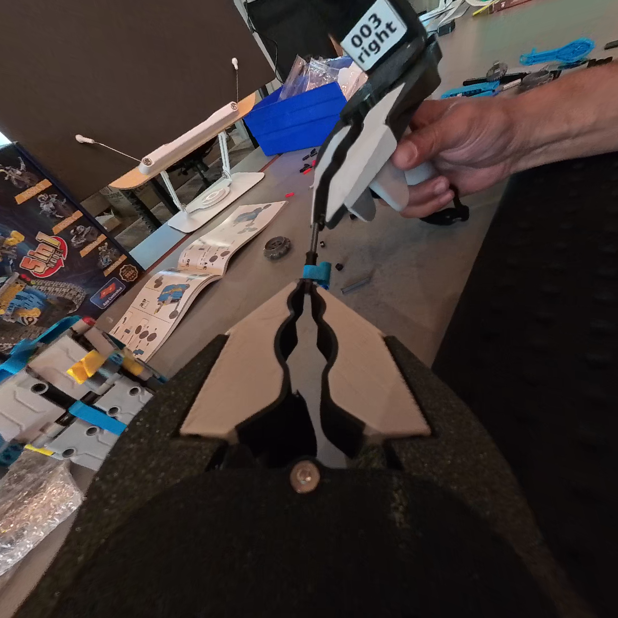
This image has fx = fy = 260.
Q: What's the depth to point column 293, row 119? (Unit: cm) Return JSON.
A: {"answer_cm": 55.9}
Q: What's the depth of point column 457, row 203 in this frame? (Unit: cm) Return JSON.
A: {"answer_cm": 24.0}
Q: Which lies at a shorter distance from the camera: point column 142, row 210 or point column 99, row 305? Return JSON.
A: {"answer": "point column 99, row 305"}
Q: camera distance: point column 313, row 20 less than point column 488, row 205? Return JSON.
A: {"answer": false}
